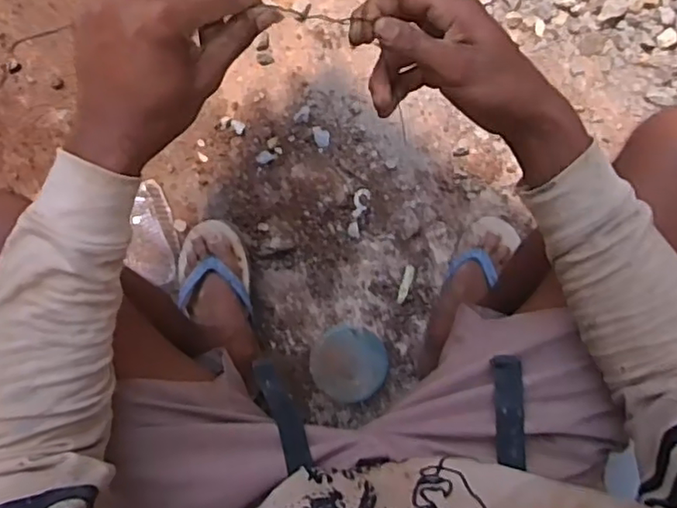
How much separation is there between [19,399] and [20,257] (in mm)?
91

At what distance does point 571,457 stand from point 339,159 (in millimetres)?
551

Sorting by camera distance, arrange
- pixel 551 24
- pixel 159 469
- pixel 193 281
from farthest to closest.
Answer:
pixel 551 24 > pixel 193 281 > pixel 159 469

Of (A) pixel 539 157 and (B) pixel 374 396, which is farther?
(B) pixel 374 396

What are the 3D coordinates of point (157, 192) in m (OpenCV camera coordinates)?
(-0.282, -0.095, 0.933)

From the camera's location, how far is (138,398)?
19.25 inches

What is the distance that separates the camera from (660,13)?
37.42 inches

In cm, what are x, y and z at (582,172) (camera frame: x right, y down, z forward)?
(16.8, -5.6, 43.1)

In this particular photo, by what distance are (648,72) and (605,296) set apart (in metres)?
0.653

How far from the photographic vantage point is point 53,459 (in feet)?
1.256

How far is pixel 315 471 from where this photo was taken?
0.471 meters

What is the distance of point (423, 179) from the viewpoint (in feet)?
3.152

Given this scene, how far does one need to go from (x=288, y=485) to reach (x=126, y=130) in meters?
0.281

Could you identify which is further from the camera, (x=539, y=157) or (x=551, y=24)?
(x=551, y=24)

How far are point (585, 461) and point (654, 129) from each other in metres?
0.291

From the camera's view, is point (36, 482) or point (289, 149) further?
point (289, 149)

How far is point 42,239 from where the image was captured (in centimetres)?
37.6

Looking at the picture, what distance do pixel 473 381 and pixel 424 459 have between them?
9.7 centimetres

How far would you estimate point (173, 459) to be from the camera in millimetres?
490

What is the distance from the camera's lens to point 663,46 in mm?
957

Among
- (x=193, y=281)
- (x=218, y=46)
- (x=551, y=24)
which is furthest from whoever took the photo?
(x=551, y=24)

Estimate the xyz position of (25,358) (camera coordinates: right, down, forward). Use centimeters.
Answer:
(-20.0, 6.7, 38.1)

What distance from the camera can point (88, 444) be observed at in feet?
1.360
